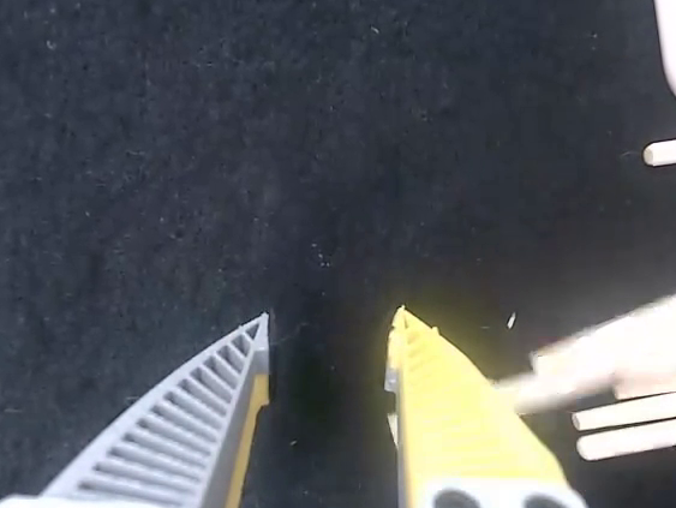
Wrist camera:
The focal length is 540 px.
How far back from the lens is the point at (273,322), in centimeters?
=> 13.6 cm
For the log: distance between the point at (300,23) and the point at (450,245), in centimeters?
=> 6.9 cm
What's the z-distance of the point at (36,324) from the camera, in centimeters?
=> 13.3 cm
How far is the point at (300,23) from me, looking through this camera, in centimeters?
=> 14.1 cm
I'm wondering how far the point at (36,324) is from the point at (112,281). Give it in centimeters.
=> 2.1 cm
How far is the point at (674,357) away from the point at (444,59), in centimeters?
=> 9.5 cm
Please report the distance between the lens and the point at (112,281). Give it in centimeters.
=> 13.5 cm
